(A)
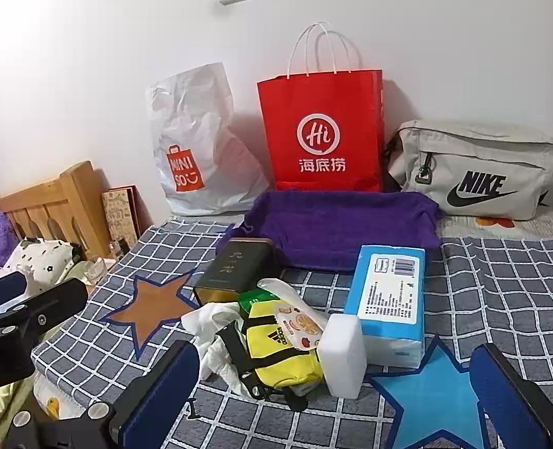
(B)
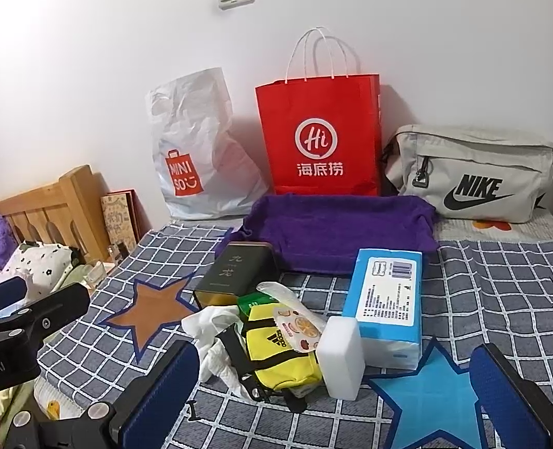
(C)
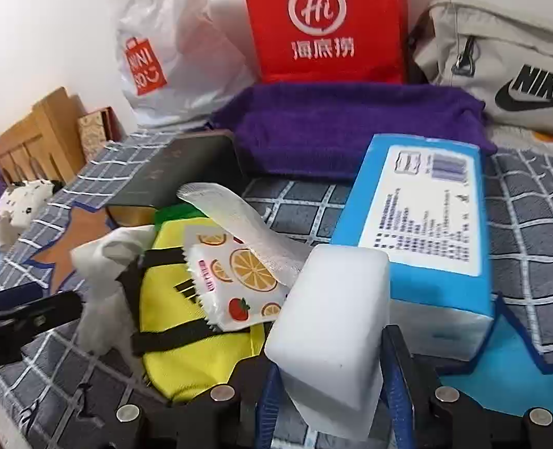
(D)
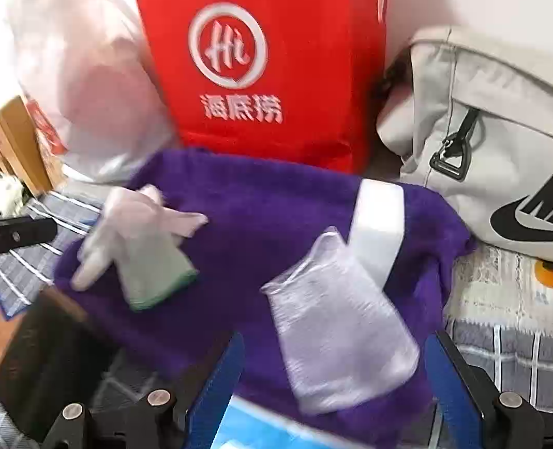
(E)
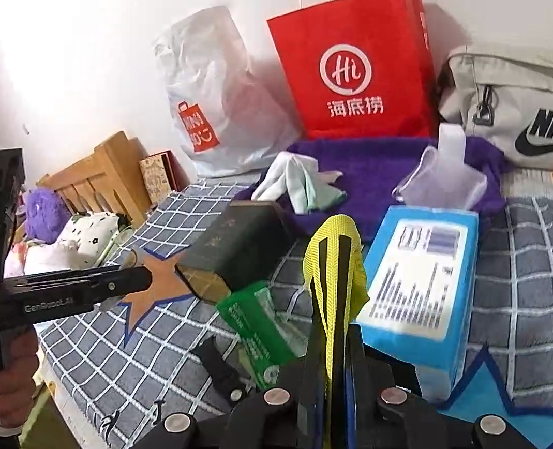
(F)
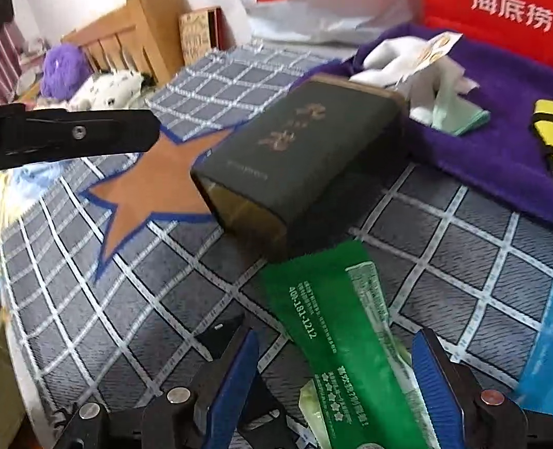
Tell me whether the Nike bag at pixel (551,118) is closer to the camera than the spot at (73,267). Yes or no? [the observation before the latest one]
yes
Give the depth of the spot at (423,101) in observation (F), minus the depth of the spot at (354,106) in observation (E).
-26.1 cm
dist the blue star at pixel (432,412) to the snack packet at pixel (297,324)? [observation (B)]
17.3 cm
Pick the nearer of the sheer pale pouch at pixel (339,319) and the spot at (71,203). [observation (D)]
the sheer pale pouch at pixel (339,319)
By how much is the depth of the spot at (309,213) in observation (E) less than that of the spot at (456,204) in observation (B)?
16.5 cm
